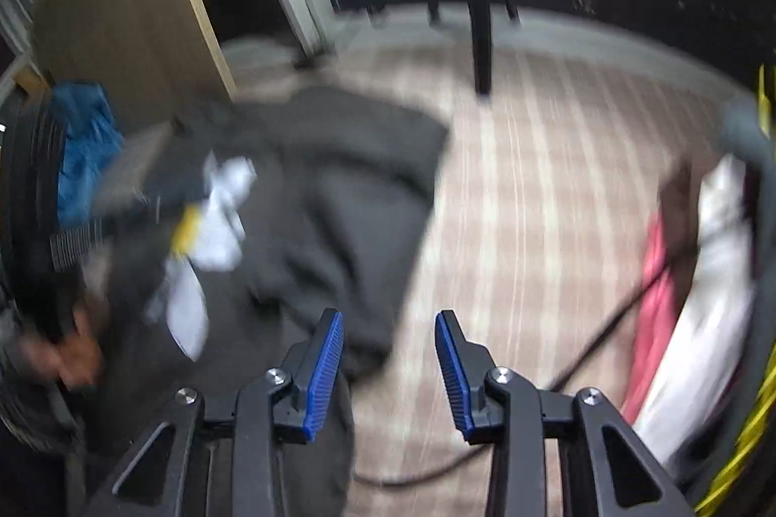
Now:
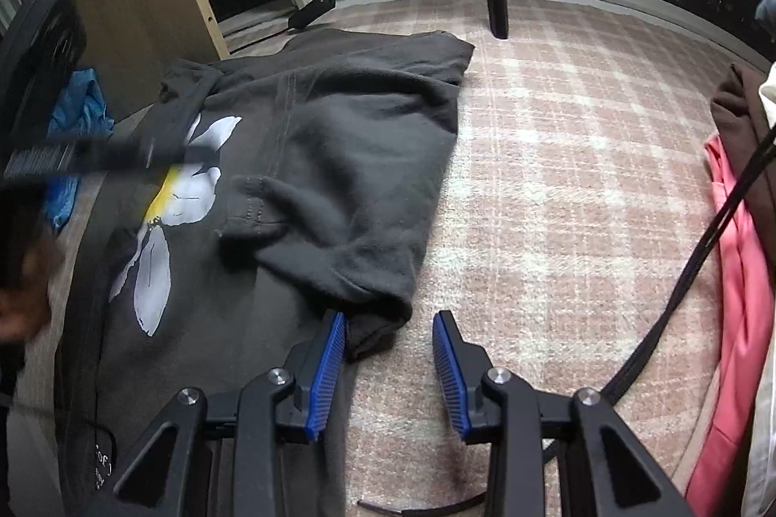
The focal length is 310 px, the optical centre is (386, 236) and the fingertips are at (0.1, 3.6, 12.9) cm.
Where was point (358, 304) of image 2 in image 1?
[351, 345]
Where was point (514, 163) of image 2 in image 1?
[477, 230]
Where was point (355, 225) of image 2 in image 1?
[350, 280]
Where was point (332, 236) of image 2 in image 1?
[331, 287]
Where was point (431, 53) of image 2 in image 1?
[413, 137]
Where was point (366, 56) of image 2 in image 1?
[361, 128]
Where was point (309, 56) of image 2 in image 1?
[313, 114]
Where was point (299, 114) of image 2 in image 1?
[304, 179]
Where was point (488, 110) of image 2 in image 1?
[462, 175]
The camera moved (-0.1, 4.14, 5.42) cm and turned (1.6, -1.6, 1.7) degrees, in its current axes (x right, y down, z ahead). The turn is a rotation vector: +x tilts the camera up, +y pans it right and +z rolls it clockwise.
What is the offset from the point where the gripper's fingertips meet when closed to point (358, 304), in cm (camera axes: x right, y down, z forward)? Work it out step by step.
In image 1: (351, 345)
Lens distortion: too large to triangulate
Depth by eye ≈ 12.2 cm
Right of the camera = (x - centre x) × depth / focal length = (358 - 386) × 12.2 / 310 = -1.1 cm
Down from the camera = (y - centre y) × depth / focal length = (304 - 236) × 12.2 / 310 = 2.7 cm
From the fingertips = (right, down, depth) - fingertips = (-1.1, 2.7, 12.2) - (0.1, 3.6, 12.9) = (-1.2, -0.9, -0.7) cm
Would the fingertips close on that exact spot? maybe
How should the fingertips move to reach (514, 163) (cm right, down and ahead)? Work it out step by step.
In image 1: (477, 230)
Lens distortion: too large to triangulate
Depth by eye ≈ 15.5 cm
Right of the camera ≈ 6.9 cm
Down from the camera ≈ -4.0 cm
From the fingertips = (right, down, depth) - fingertips = (6.9, -4.0, 15.5) - (0.1, 3.6, 12.9) = (6.8, -7.6, 2.6) cm
Would the fingertips close on that exact spot? no
